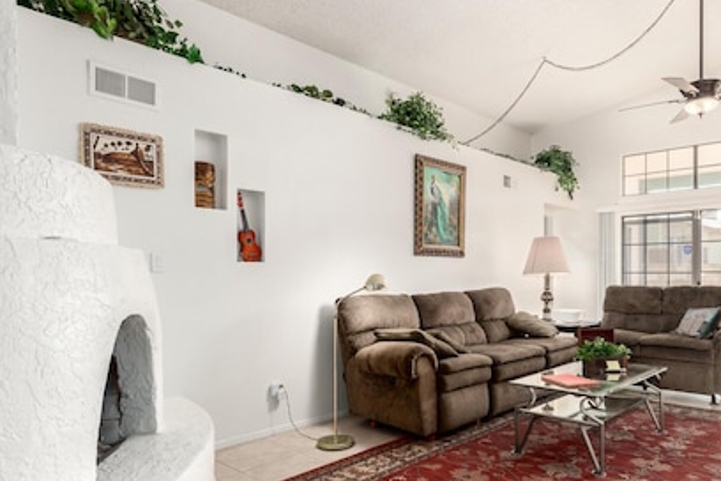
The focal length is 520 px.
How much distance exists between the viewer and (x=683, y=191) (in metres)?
5.91

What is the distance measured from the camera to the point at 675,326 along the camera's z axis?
491 cm

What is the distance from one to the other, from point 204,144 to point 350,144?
1.21m

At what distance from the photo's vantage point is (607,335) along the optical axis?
3.89 metres

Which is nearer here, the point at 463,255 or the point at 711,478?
the point at 711,478

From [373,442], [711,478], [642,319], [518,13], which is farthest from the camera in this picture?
[642,319]

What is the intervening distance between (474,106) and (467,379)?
362 cm

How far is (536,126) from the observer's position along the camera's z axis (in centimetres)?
702

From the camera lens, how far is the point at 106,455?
2.25 meters

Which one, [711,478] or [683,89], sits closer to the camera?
[711,478]

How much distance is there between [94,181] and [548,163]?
575 centimetres

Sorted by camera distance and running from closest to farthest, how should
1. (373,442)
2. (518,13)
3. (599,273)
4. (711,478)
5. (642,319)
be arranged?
(711,478), (373,442), (518,13), (642,319), (599,273)

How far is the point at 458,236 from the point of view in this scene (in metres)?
5.29

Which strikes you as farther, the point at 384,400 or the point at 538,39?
the point at 538,39

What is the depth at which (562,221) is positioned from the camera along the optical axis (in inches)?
277

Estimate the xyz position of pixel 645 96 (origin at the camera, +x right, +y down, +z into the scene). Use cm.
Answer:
(346, -173, 624)

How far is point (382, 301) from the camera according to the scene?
4.08 meters

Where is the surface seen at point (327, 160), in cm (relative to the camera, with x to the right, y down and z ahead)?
(-24, -61, 411)

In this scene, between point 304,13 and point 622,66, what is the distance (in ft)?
11.3

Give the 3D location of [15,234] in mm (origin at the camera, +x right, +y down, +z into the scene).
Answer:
(-1014, -13, 1621)

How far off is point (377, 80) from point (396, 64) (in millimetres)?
253

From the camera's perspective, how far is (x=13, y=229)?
5.31 ft

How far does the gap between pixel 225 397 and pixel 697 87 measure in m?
3.81
